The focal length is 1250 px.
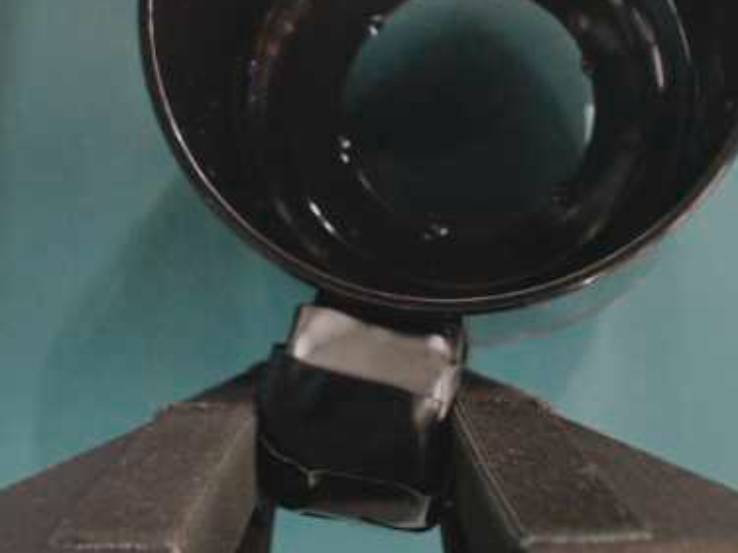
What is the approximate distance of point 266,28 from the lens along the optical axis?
0.534 ft

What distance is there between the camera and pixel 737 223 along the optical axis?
7.79 inches

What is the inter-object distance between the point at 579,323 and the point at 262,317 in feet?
0.162

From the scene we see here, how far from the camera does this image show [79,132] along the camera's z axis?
0.203m

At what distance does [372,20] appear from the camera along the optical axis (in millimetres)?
168

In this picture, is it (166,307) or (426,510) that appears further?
(166,307)

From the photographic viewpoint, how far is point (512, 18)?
169 millimetres

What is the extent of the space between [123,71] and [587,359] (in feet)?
0.289

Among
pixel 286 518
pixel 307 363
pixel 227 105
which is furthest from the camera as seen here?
pixel 286 518

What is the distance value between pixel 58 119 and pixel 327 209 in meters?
0.061

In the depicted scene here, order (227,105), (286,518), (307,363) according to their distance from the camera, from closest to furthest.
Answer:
(307,363)
(227,105)
(286,518)

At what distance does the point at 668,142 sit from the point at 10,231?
0.105m

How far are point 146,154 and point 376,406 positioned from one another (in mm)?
98

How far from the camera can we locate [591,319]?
195 millimetres

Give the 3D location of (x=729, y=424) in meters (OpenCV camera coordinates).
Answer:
(0.038, 0.015, 0.130)

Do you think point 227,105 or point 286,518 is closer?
point 227,105

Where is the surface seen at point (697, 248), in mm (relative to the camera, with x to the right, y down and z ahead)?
(52, -4, 197)

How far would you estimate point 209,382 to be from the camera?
19.4 centimetres

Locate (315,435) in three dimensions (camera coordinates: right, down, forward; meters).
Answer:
(-0.005, 0.015, 0.118)

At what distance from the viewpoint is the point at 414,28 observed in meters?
0.170

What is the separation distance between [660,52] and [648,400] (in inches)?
1.79

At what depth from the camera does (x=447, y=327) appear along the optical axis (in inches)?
4.80

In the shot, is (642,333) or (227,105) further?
(642,333)
